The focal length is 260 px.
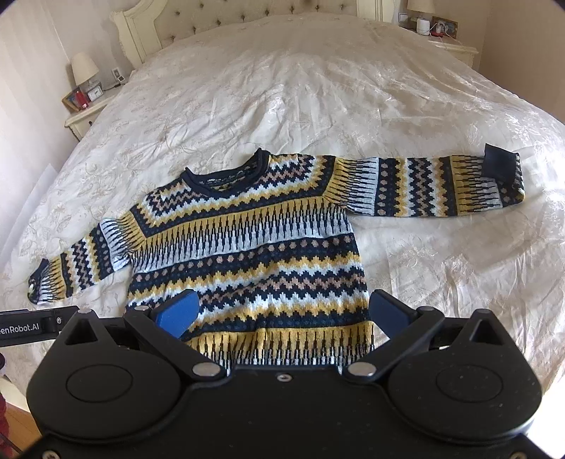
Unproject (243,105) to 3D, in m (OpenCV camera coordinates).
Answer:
(-0.124, -0.381, 0.723)

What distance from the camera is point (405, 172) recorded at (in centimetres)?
45.0

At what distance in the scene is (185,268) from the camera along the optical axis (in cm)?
41.2

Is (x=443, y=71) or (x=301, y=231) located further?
(x=443, y=71)

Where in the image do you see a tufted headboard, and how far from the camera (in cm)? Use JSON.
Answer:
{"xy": [247, 13], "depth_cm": 125.2}

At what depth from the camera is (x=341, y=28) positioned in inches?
43.30

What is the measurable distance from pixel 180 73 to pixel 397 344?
1.358 meters

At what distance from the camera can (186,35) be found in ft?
4.310

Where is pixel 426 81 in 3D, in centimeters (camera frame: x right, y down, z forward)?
(48.3, -51.4, 69.3)

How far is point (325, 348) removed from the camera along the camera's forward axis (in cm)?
31.7

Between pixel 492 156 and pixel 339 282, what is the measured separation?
14.12 inches

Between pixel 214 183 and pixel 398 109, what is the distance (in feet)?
1.626

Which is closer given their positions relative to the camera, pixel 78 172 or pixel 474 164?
pixel 474 164

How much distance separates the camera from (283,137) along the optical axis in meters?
0.583

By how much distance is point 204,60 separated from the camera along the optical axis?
106.8 cm

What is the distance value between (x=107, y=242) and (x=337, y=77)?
834 millimetres

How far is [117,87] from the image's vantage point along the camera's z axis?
138.9 cm
